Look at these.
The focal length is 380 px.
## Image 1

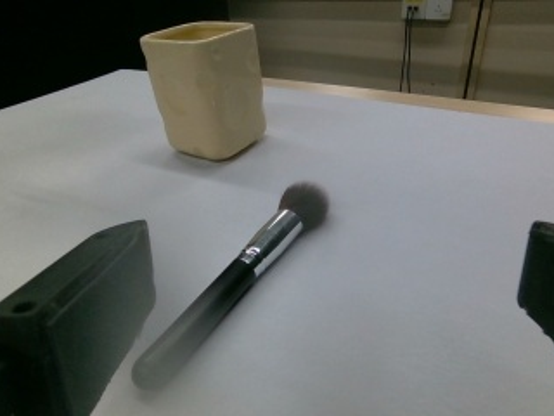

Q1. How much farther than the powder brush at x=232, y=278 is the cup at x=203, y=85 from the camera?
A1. 10.1 cm.

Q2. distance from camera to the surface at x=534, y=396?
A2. 15.2 cm.

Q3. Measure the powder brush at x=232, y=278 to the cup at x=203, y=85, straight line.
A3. 17.6 cm.

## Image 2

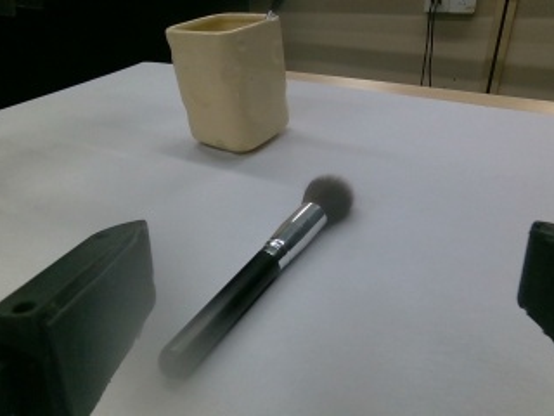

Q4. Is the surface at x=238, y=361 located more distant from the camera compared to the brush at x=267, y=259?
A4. No.

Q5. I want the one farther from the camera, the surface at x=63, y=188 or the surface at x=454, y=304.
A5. The surface at x=63, y=188.

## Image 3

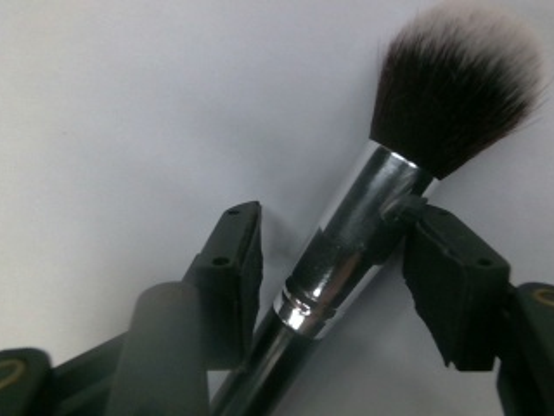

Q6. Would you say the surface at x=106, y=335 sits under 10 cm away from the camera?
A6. No.

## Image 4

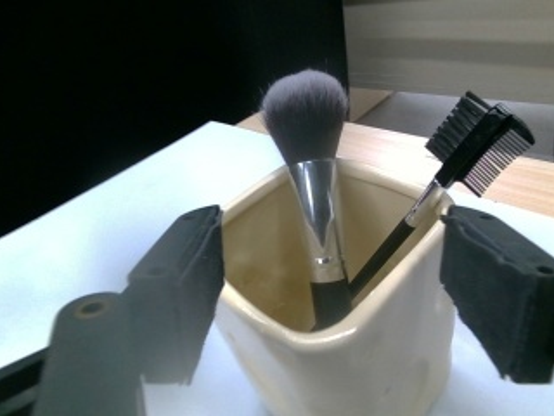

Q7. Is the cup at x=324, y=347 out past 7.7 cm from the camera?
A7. Yes.

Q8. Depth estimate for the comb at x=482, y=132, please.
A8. 10.8 cm.

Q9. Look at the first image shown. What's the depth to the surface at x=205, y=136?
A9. 34.1 cm.

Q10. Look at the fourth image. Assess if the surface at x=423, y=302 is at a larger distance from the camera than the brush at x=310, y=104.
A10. No.

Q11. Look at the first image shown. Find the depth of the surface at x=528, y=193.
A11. 26.9 cm.

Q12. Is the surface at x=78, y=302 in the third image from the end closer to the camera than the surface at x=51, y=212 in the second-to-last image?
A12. Yes.

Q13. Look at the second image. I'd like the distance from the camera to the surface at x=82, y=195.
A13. 33.1 cm.

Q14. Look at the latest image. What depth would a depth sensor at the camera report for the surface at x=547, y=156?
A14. 123.4 cm.

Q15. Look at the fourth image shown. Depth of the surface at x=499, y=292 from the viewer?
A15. 7.1 cm.

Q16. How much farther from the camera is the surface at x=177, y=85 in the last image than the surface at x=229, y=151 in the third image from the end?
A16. 66.0 cm.

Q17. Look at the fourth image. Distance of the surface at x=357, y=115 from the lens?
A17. 160.6 cm.

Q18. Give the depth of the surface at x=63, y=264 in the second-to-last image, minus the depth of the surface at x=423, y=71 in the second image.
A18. -131.1 cm.

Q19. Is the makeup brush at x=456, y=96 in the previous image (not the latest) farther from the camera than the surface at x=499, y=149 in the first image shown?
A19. No.

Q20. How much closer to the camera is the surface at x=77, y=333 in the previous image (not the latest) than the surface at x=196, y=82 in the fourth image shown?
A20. 91.9 cm.

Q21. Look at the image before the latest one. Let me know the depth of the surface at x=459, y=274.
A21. 6.5 cm.

